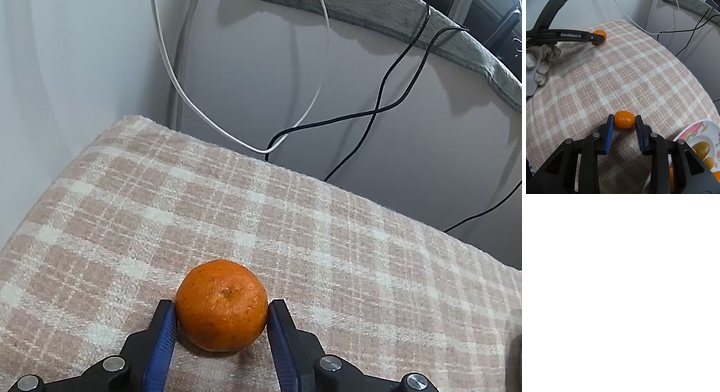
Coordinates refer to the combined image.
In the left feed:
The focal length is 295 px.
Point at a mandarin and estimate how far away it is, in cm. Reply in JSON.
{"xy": [222, 305], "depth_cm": 10.7}
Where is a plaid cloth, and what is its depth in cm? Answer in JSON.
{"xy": [348, 249], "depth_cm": 18.2}
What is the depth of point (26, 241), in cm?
13.1
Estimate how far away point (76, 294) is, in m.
0.123
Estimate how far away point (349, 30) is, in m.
0.250
